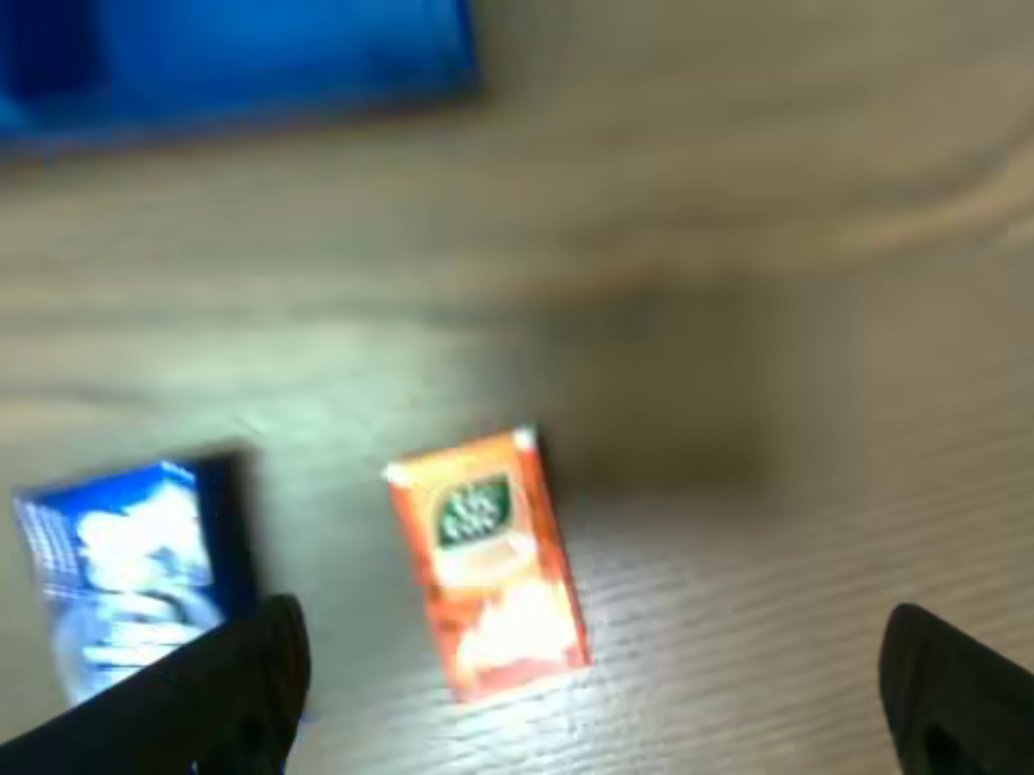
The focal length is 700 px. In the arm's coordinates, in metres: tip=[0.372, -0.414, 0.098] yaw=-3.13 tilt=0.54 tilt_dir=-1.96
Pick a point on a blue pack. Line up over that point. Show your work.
Blue pack: at (128, 580)
Going straight down, the gripper lands at: (520, 523)
Error right in the picture ≈ -0.098 m
Error up in the picture ≈ -0.012 m
Picture right, in the arm's axes = (cos(yaw), sin(yaw)) = (cos(-3.13), sin(-3.13)) = (-1.000, -0.012)
Picture up, in the arm's axes = (-sin(yaw), cos(yaw)) = (0.012, -1.000)
Move = error right × picture right + error up × picture up = -0.098 × (-1.000, -0.012) + (-0.012) × (0.012, -1.000) = (0.098, 0.013) m
Target = tip + move = (0.372, -0.414) + (0.098, 0.013) = (0.470, -0.401) m
Length of the move = √(0.098² + 0.013²) = 0.099 m
Lined up before moving (within 0.02 m)? 0.099 ≥ 0.02, so no
